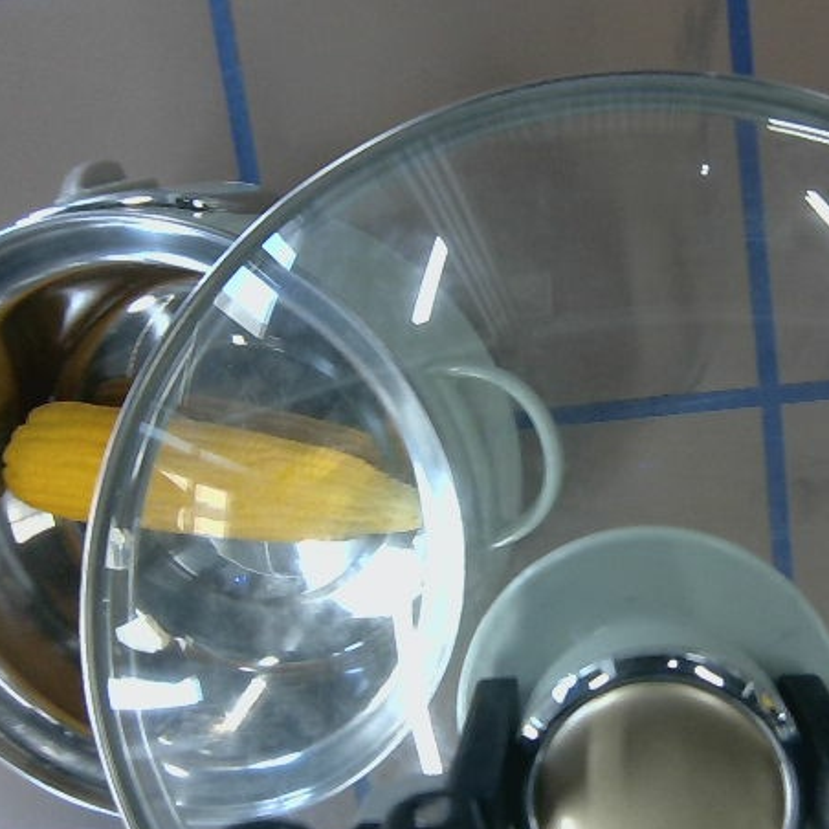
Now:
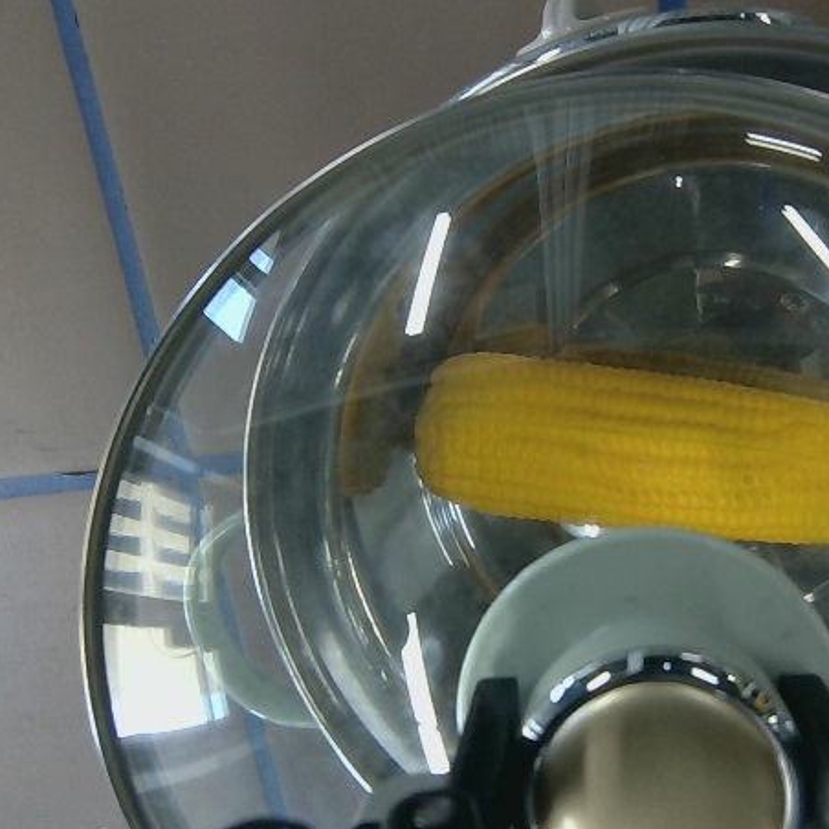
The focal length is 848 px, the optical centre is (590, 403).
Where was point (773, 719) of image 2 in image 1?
moved
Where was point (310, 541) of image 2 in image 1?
out of view
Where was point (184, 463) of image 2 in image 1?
out of view
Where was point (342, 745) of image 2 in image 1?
out of view
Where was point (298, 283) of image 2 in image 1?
out of view
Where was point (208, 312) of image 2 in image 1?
out of view
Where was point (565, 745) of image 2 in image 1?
moved
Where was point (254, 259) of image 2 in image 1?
out of view
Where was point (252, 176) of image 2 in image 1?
out of view
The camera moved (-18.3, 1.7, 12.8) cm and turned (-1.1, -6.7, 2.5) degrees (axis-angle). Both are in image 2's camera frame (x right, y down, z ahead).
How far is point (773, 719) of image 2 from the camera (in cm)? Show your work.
Match in image 1: it moved, so can't triangulate
Depth ≈ 13.7 cm
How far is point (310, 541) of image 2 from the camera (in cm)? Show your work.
Match in image 1: out of view, so can't triangulate
Depth ≈ 24.1 cm
